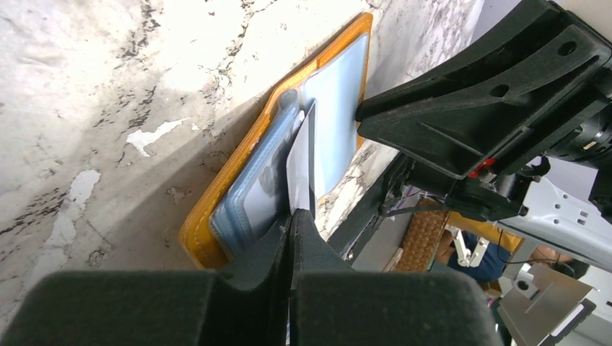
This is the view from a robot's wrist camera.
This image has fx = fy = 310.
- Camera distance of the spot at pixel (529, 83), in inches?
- 6.4 in
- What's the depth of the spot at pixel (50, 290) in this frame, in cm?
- 3.2 cm
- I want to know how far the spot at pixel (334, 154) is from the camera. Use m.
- 0.202 m
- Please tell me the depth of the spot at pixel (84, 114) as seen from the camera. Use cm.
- 7.6 cm
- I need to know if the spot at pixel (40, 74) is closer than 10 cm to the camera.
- Yes
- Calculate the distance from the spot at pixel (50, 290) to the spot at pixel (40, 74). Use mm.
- 56 mm
